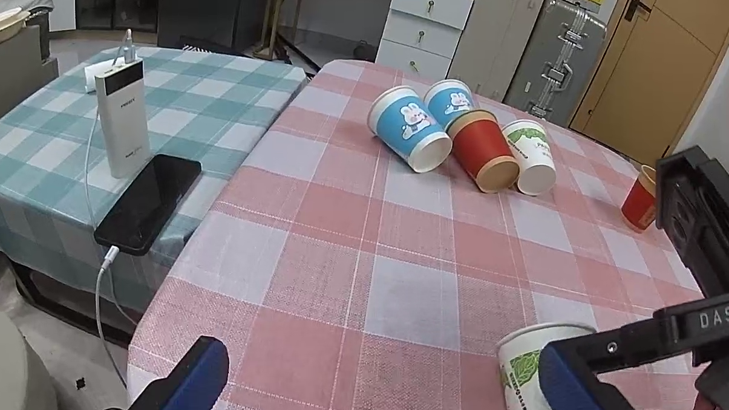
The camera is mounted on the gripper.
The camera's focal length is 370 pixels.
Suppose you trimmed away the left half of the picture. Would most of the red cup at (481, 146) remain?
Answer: yes
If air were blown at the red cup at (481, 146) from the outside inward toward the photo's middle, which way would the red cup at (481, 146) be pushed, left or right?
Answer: left
